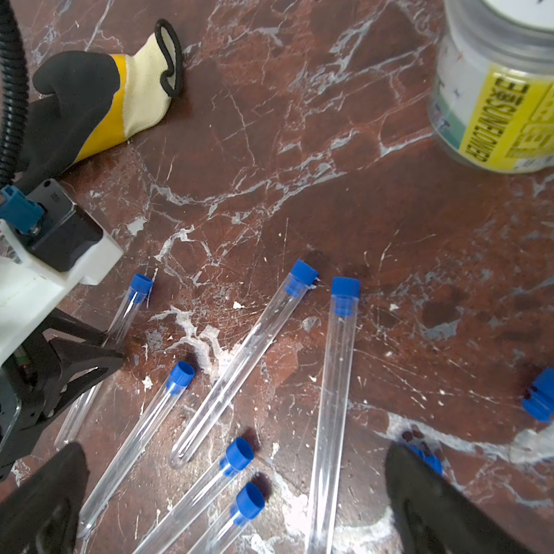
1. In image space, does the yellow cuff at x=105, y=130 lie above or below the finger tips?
Above.
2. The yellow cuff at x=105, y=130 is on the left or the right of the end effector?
Left.
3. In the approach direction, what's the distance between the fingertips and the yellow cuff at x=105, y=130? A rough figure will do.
0.25 m.
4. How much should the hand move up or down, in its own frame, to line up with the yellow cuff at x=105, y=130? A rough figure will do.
Up by 0.07 m.
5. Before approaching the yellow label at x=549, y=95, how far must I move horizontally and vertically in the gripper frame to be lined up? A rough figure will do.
Right by 0.11 m, then up by 0.09 m.
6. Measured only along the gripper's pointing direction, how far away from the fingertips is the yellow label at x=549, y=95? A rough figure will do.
0.07 m.
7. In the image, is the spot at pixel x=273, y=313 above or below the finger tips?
Above.
